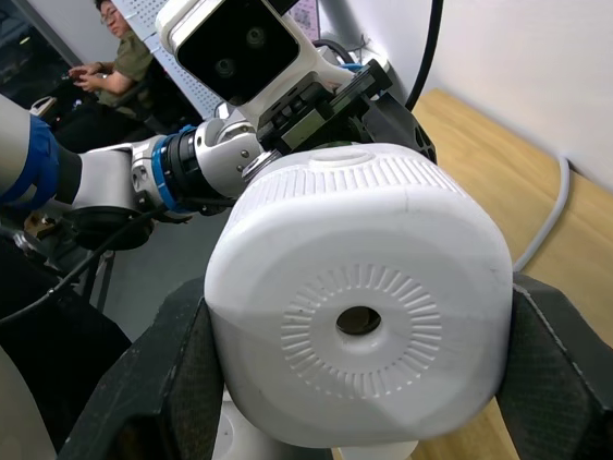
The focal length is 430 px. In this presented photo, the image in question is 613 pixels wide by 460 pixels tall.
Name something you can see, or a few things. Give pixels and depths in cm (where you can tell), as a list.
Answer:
- person (120,56)
- heater (359,323): 8.5 cm

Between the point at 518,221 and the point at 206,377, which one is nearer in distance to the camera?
the point at 206,377

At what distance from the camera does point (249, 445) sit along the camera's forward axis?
0.377 m

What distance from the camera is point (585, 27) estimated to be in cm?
29.1

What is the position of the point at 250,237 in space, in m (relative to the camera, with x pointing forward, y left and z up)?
(0.074, 0.010, -0.001)

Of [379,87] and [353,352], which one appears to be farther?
[379,87]

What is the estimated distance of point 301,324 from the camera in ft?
0.261

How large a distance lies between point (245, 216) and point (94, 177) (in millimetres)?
286

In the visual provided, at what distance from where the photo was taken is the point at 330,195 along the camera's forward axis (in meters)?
0.075

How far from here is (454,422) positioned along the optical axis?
86 mm

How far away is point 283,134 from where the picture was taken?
0.608 ft

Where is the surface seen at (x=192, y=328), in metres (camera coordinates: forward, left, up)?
(0.074, 0.020, -0.017)

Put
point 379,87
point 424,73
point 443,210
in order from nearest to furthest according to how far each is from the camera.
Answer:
1. point 443,210
2. point 379,87
3. point 424,73

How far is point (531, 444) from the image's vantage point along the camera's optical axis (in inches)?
2.83

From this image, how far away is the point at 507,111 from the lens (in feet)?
1.536

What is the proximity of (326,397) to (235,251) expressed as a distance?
3.5 cm

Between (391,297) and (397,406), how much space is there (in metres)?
0.025

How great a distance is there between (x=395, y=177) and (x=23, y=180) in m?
0.286
